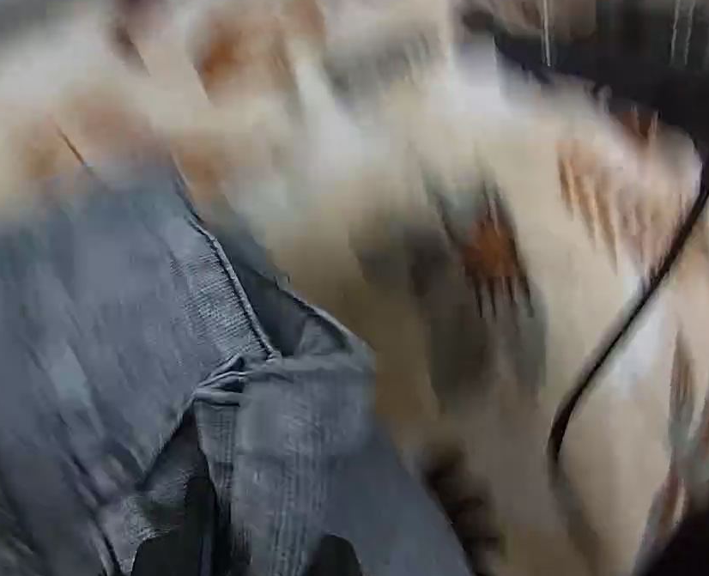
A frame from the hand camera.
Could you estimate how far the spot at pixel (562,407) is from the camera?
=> roughly 22.9 centimetres
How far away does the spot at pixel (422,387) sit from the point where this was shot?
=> roughly 21.8 centimetres
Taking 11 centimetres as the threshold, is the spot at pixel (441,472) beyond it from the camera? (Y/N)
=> Y
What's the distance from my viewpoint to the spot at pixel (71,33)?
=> roughly 37.0 centimetres
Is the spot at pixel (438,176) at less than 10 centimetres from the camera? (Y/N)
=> N
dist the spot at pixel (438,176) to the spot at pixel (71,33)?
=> roughly 32.8 centimetres
